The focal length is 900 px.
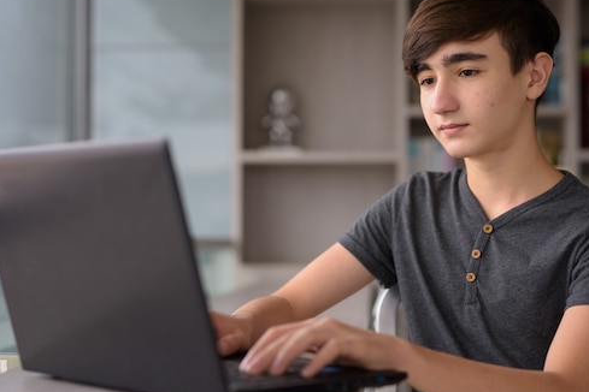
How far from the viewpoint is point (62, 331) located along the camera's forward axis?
0.90 metres

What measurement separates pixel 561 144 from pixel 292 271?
3.94 feet

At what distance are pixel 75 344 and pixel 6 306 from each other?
12cm

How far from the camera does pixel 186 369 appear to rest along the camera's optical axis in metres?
0.79

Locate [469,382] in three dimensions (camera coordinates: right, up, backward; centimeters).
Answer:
(18, -19, -90)

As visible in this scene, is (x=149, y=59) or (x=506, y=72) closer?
(x=506, y=72)

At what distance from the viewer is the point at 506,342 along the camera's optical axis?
1.25 metres

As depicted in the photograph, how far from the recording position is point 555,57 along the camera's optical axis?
3631mm

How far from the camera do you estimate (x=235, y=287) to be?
12.0 ft

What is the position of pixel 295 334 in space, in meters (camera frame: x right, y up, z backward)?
(0.00, -0.13, -0.84)

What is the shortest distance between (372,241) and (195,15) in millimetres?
2617

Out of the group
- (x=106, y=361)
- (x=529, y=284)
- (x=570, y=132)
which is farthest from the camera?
(x=570, y=132)

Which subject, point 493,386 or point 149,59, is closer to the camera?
point 493,386

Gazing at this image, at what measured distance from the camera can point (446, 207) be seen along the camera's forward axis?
139 centimetres

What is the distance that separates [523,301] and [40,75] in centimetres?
243

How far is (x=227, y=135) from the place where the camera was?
3.85m

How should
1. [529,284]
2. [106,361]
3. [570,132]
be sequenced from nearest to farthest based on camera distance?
1. [106,361]
2. [529,284]
3. [570,132]

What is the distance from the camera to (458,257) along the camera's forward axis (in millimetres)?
1324

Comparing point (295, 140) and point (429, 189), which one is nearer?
point (429, 189)

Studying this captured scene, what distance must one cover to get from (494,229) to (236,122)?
7.95 ft

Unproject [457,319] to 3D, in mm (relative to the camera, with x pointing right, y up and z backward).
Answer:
(234, -178, -1295)

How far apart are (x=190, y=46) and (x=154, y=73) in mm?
194

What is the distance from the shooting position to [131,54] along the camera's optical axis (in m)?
3.84
